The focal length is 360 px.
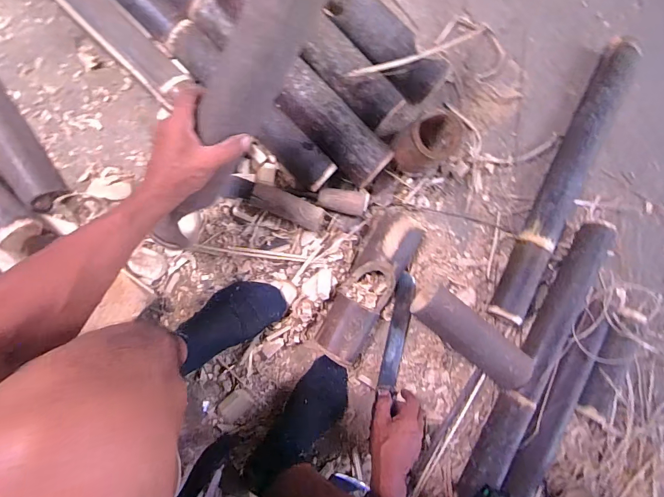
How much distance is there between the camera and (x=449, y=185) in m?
0.70

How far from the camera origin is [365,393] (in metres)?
0.67

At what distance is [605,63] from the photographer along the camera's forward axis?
736 millimetres

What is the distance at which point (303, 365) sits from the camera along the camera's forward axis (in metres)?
0.66

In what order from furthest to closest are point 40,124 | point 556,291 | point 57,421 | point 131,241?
point 556,291
point 40,124
point 131,241
point 57,421

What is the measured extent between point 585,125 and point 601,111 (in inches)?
1.31

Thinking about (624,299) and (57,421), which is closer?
(57,421)

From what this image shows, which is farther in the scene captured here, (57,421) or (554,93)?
(554,93)

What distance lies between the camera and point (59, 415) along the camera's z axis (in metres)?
0.16

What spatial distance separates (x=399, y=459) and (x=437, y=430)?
16.0 centimetres

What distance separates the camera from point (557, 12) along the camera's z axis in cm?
74.4

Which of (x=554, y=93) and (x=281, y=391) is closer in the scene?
(x=281, y=391)

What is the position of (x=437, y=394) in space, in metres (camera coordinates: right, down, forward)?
(0.197, 0.274, 0.682)

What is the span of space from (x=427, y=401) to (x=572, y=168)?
52.0 centimetres

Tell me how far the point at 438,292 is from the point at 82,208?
61.4cm

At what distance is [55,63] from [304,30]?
1.624 ft

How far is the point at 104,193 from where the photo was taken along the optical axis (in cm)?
59.9

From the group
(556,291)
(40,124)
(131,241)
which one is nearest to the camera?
(131,241)

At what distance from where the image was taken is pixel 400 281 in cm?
67.4

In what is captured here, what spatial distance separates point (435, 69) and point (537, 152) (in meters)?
0.28

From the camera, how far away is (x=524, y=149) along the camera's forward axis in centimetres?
72.6

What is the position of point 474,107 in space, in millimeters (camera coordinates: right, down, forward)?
(279, -277, 713)

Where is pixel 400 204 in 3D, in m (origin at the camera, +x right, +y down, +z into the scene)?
(0.127, -0.081, 0.677)
